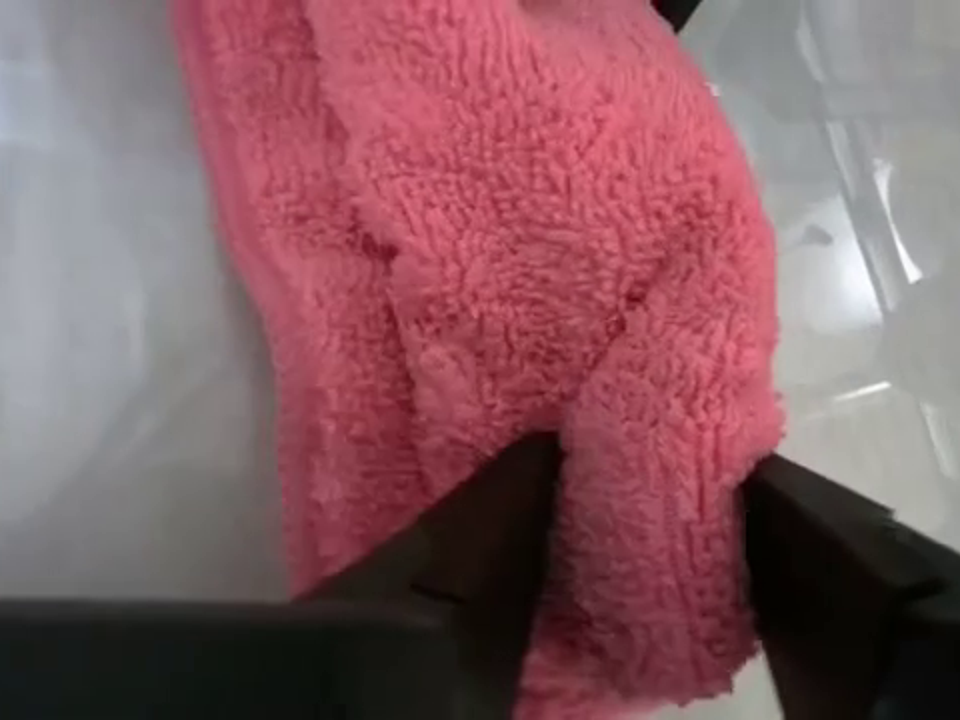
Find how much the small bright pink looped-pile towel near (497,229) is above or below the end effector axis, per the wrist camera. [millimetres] 41 mm up
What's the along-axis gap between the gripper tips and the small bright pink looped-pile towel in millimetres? about 6 mm
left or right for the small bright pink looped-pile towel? left
